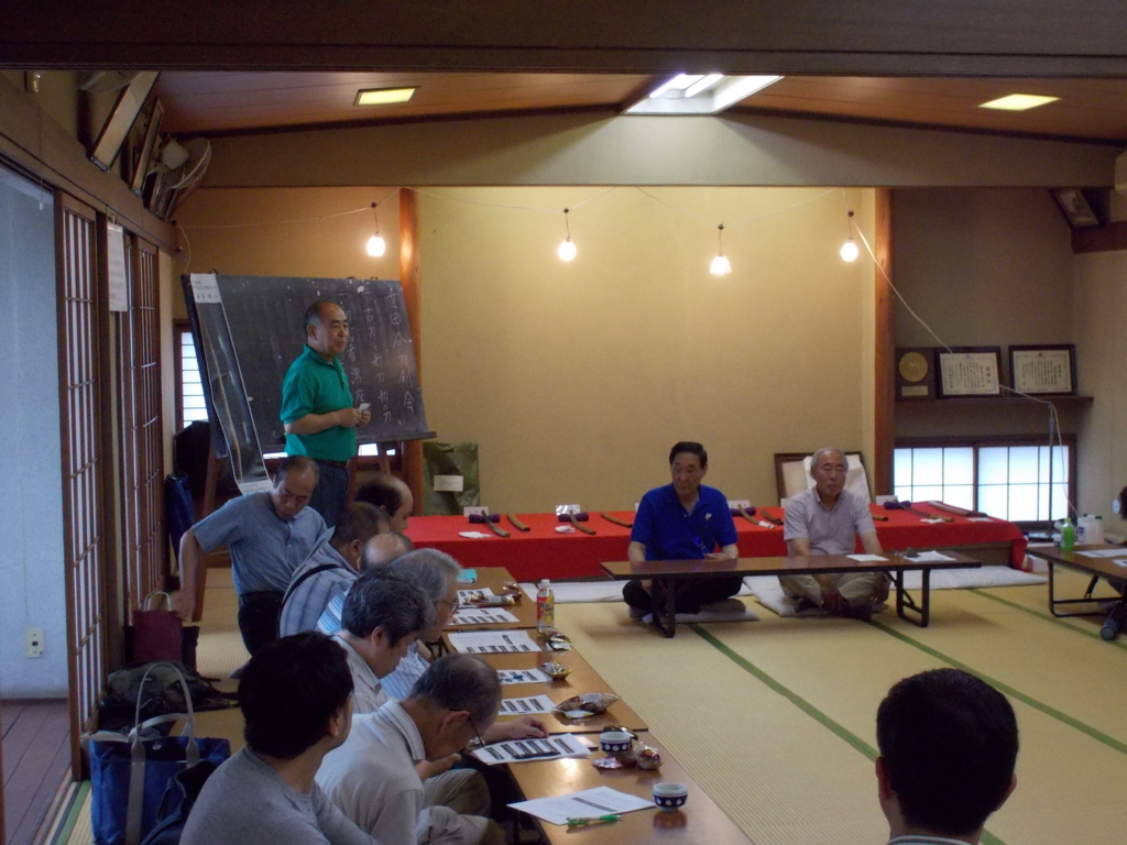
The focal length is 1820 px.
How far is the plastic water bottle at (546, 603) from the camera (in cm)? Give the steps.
Edges: (545, 579), (545, 633)
Real size ≈ 20.9 cm
Apparent size = 633 − 579 = 54 px
Depth = focal length × real size / apparent size = 1820 × 20.9 / 54 = 704.4 cm
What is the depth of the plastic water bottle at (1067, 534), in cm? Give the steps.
Edges: (1068, 518), (1068, 551)
Real size ≈ 16.8 cm
Apparent size = 551 − 518 = 33 px
Depth = focal length × real size / apparent size = 1820 × 16.8 / 33 = 926.5 cm
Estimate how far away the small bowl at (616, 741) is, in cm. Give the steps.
Edges: (599, 739), (634, 739)
Real size ≈ 9.6 cm
Apparent size = 634 − 599 = 35 px
Depth = focal length × real size / apparent size = 1820 × 9.6 / 35 = 499.2 cm
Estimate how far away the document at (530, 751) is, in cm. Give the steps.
Edges: (471, 753), (588, 742)
Real size ≈ 32.5 cm
Apparent size = √((588 − 471)² + (753 − 742)²) = 118 px
Depth = focal length × real size / apparent size = 1820 × 32.5 / 118 = 501.3 cm
